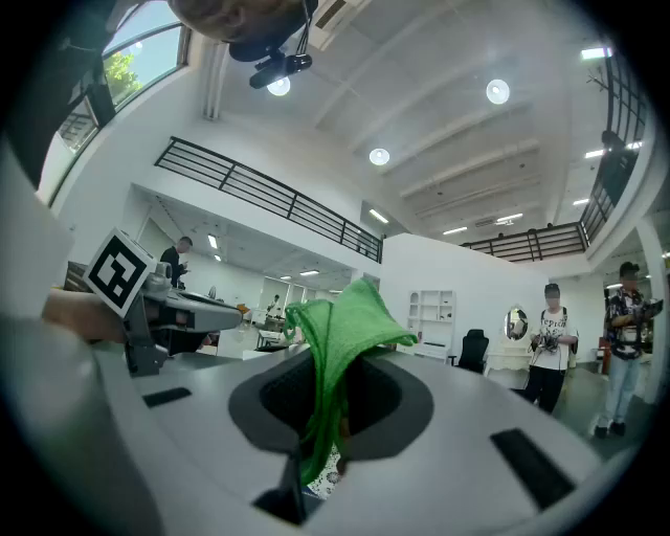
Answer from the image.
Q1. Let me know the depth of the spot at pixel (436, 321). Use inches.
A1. 108.0

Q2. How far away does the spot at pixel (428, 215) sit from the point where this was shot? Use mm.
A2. 6125

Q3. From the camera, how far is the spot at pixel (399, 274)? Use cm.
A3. 380.0

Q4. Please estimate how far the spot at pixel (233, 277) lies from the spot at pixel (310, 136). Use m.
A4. 5.805

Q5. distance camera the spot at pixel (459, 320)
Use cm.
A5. 242.8

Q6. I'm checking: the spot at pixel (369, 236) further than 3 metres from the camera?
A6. yep

